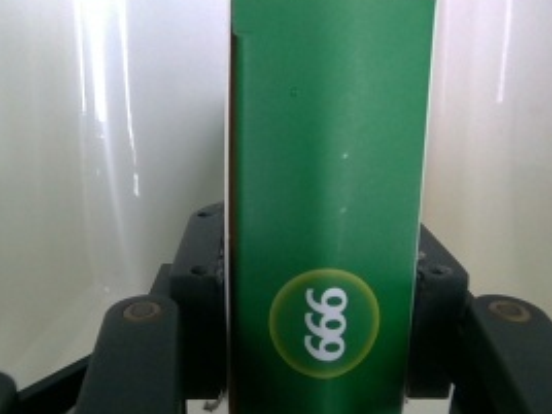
true distance the spot at pixel x=266, y=248 to the spot at pixel x=48, y=178 (cm): 16
lens-to-spot at pixel x=21, y=291 distance (cm): 20
Euclidean the spot at pixel x=252, y=126–the spot at pixel x=204, y=110 (cm): 14
the spot at pixel x=204, y=110 vs the spot at pixel x=412, y=390 nearer camera: spot at pixel x=412, y=390
camera-to-spot at pixel x=266, y=248 distance (cm): 7
